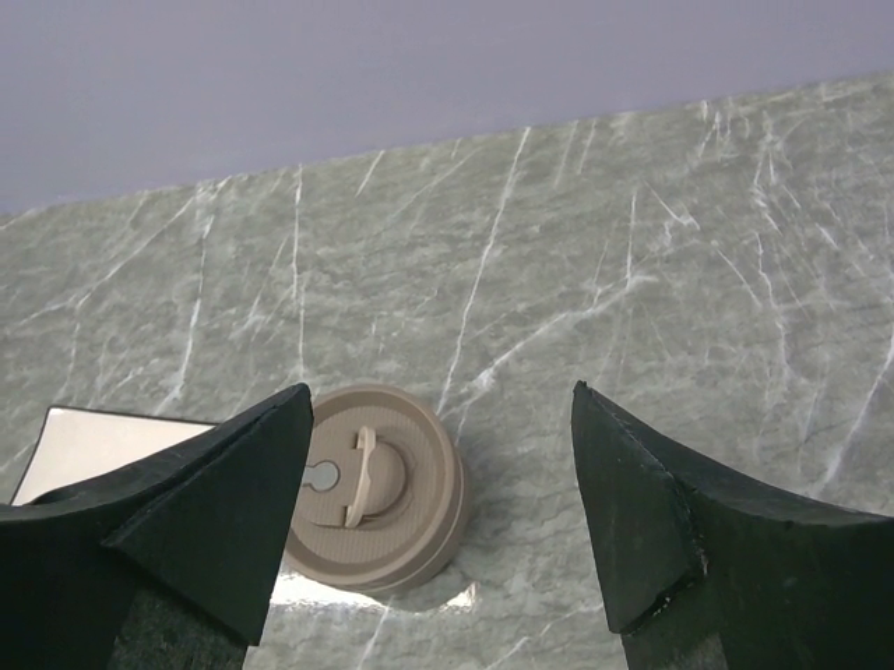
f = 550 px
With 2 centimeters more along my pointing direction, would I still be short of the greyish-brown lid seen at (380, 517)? yes
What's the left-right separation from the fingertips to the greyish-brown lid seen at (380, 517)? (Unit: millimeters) 38 millimeters to the left
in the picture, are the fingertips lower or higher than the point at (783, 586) higher
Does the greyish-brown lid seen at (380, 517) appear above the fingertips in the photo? no
